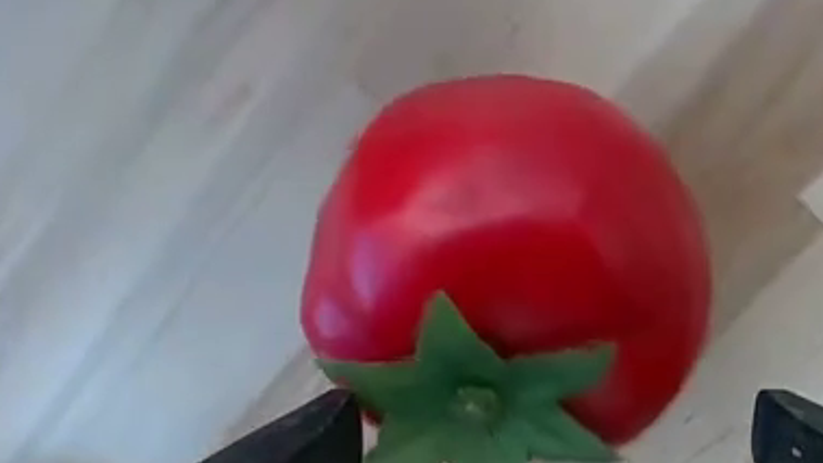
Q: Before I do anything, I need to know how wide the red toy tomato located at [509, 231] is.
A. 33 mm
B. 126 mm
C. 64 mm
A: C. 64 mm
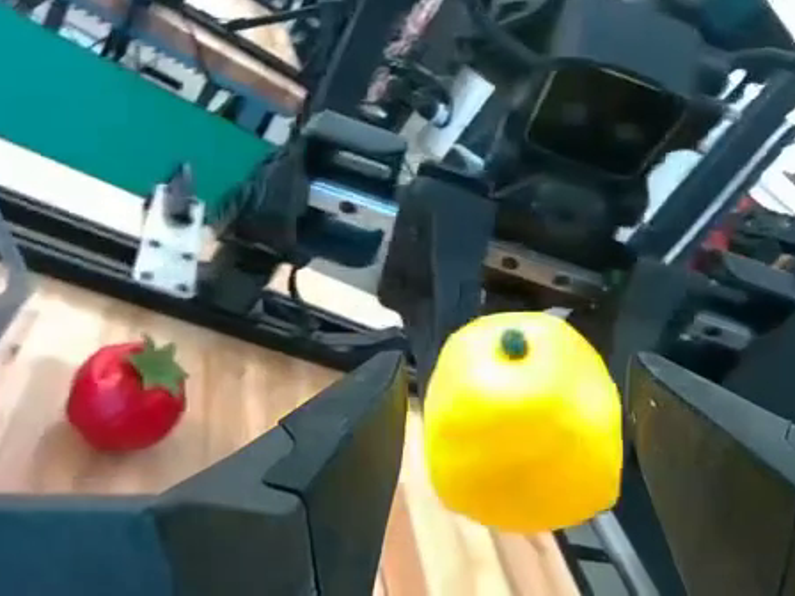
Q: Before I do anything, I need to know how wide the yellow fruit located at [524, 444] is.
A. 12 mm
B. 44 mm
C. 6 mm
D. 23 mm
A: B. 44 mm
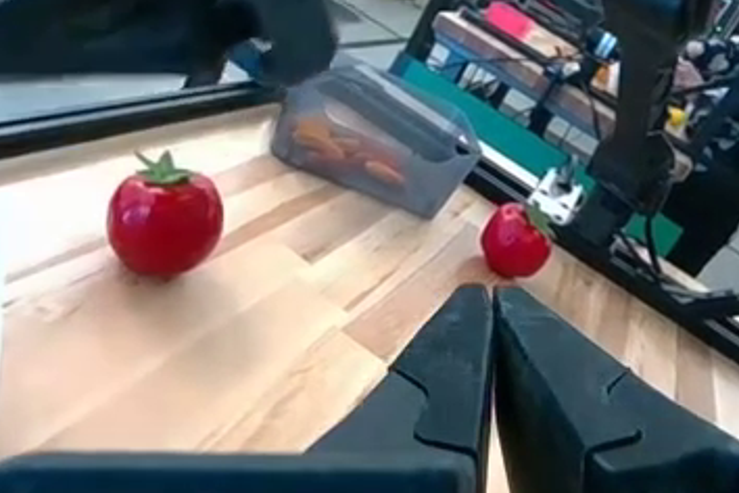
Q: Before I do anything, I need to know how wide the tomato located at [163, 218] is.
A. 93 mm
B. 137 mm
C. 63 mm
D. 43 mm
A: C. 63 mm
